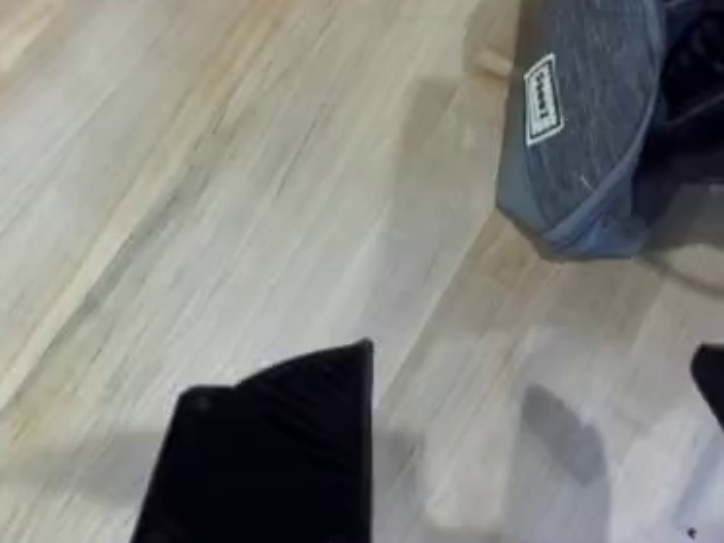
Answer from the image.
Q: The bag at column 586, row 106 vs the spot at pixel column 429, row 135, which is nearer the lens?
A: The bag at column 586, row 106 is closest.
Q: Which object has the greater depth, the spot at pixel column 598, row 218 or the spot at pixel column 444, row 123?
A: The spot at pixel column 444, row 123 is farther.
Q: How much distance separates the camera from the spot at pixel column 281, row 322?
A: That's 32.3 cm.
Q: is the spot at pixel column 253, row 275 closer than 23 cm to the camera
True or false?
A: False.
